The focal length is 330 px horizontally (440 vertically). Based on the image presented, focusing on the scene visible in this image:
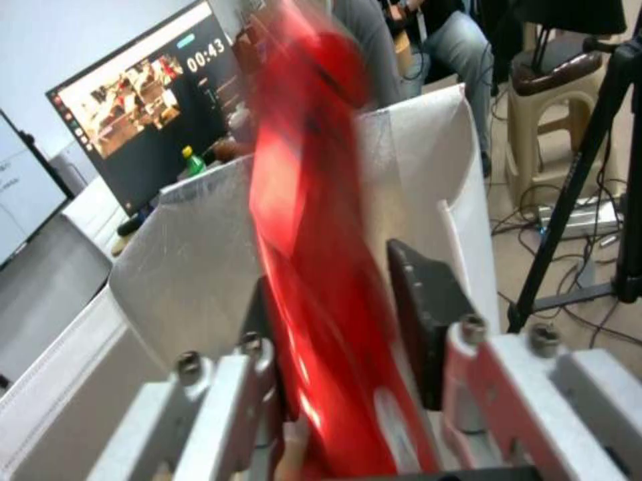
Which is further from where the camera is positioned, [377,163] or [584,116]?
[584,116]

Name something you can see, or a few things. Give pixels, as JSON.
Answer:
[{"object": "can", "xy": [315, 268]}]

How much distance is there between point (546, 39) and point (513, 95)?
6.95 inches

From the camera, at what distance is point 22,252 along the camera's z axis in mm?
2086

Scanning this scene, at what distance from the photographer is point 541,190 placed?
4.740 feet

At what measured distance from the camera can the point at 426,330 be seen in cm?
9.0

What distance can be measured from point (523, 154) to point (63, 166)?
9.049 feet

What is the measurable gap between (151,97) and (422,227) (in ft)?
3.771

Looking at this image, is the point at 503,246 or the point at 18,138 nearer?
the point at 503,246

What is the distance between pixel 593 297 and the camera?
1105 mm

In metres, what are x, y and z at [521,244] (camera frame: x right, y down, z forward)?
(0.894, -0.002, 1.439)

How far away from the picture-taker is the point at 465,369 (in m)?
0.081

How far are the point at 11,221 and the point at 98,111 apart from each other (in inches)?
58.18

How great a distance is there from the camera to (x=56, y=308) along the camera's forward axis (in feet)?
7.354

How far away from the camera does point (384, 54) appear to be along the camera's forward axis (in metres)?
0.951

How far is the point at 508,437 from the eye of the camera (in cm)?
6.8

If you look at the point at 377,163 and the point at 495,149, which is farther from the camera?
the point at 495,149

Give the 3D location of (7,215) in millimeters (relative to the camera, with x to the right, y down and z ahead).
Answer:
(-1878, -133, 1923)
